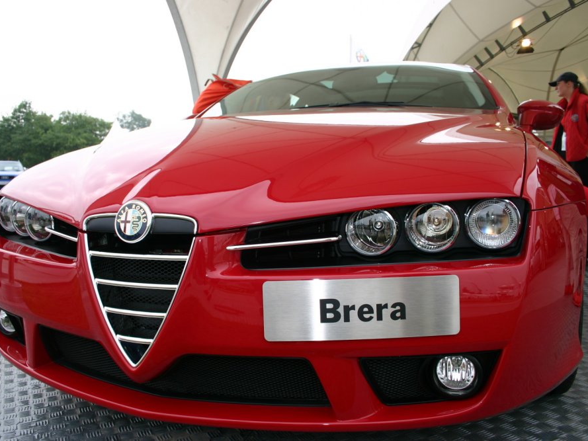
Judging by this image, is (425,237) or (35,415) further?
(35,415)

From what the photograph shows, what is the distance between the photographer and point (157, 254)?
1.13 metres

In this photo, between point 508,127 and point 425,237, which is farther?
point 508,127

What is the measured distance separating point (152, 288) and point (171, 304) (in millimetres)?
71

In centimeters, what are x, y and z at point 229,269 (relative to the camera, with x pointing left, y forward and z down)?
(13, 109, 10)

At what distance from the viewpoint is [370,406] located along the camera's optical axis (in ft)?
3.60

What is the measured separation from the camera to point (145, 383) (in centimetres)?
121

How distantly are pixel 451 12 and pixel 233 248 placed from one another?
1842 centimetres

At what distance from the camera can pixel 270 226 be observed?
1103mm

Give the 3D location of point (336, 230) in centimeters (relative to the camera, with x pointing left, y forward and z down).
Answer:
(-9, 111, 2)

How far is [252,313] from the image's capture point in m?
1.05

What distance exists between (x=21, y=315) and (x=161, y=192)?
53cm

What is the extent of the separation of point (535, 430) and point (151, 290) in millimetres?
1030

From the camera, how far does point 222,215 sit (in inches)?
43.6

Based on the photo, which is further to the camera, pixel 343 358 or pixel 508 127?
pixel 508 127

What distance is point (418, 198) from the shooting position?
1.09 metres

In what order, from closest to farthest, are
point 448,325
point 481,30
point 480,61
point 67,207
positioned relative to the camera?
point 448,325
point 67,207
point 481,30
point 480,61

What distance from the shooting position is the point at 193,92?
2304cm

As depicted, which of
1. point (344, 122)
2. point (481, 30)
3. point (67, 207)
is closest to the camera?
point (67, 207)

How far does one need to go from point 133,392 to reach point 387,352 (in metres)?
0.60

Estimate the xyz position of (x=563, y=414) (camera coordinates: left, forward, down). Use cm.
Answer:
(-73, 145, 53)

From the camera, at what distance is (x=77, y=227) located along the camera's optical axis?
4.09 ft

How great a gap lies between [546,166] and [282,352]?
773mm
